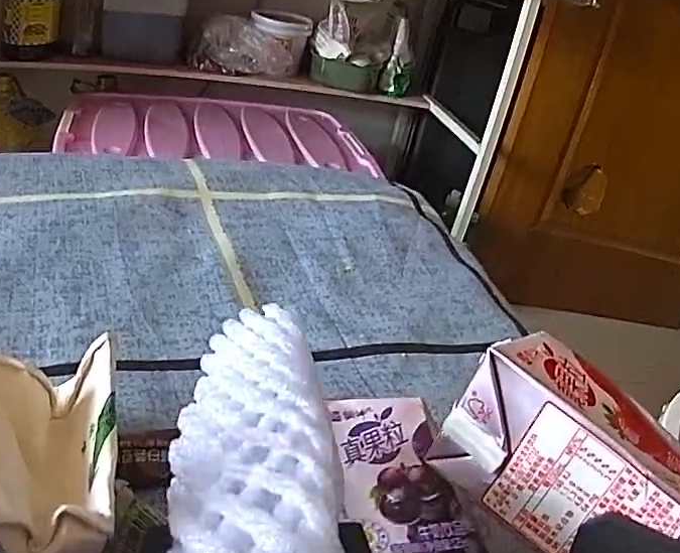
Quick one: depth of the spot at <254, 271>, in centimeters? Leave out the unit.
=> 33.3
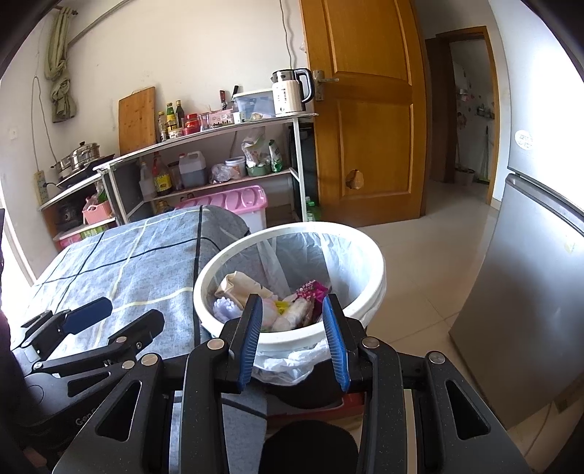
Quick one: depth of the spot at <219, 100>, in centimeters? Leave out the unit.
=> 114.0
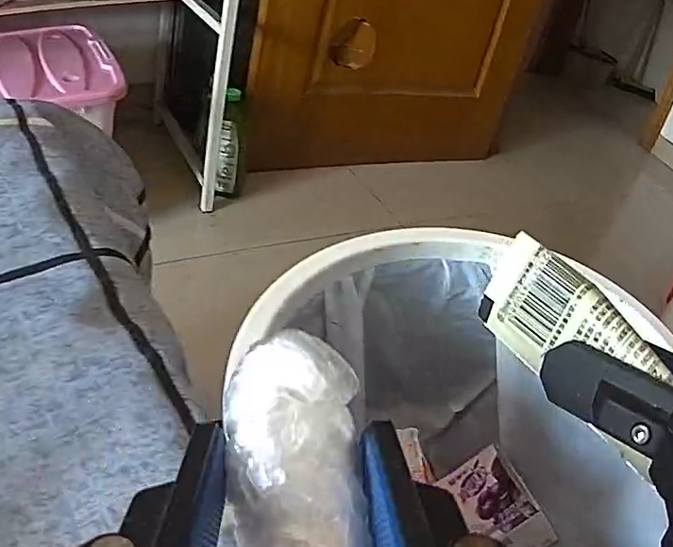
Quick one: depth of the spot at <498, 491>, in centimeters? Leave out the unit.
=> 30.4
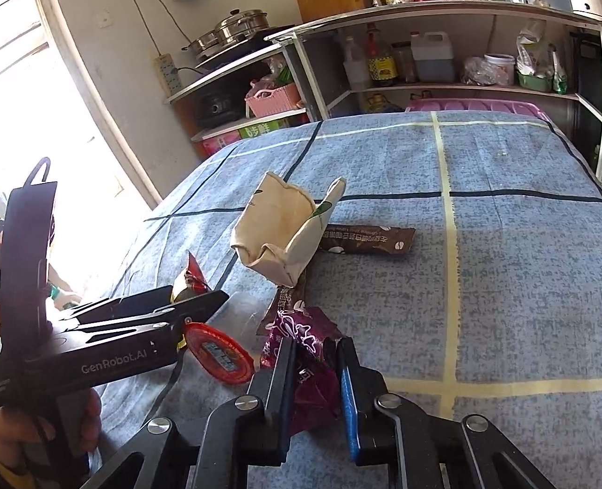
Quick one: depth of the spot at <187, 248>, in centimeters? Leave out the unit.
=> 27.5
